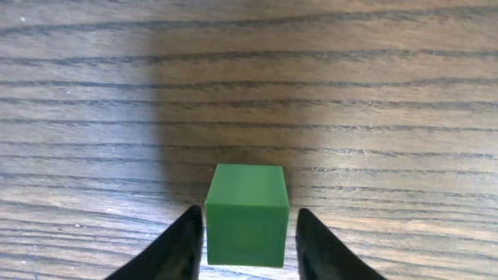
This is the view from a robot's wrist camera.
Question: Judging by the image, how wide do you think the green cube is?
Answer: 2.6 cm

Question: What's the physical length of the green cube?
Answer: 3.6 cm

